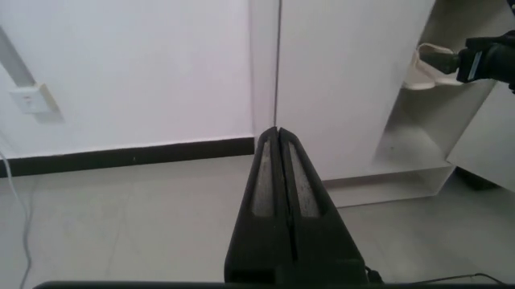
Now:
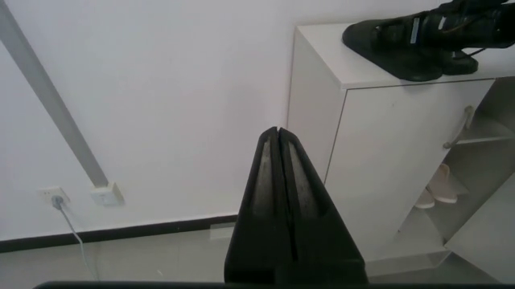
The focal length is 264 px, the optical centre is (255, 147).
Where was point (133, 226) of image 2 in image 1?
[77, 154]
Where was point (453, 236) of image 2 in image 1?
[457, 141]
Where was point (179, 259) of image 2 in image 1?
[130, 192]
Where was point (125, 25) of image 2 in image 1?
out of view
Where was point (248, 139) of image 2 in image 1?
[203, 22]
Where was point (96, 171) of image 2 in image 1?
[15, 61]
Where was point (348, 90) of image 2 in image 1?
out of view
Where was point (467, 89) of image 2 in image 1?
out of view
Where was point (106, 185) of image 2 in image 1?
[32, 84]
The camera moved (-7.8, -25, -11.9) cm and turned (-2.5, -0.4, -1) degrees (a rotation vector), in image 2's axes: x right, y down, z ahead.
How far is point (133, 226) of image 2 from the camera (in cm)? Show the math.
In image 1: (77, 154)
Lens distortion: small
With the camera's turn undone = (77, 154) rotated by (2.5, 0.4, 1) degrees = (80, 139)
Shift in y = 139 - 226 = -87 px
Pixels from centre = 139 - 147 = -8 px
Depth = (focal length · move down - pixels from centre · move ahead) / shift = (264 · (-25) - (-8) · (-11.9)) / (-87) = (-6600 - 95.2) / (-87) = -6695.2 / (-87) = 77.0 cm
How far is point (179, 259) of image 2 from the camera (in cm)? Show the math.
In image 1: (130, 192)
Lens distortion: small
With the camera's turn undone = (130, 192) rotated by (2.5, 0.4, 1) degrees = (132, 178)
Shift in y = 178 - 259 = -81 px
Pixels from centre = 178 - 147 = 31 px
Depth = (focal length · move down - pixels from centre · move ahead) / shift = (264 · (-25) - 31 · (-11.9)) / (-81) = (-6600 - (-368.9)) / (-81) = -6231.1 / (-81) = 76.9 cm
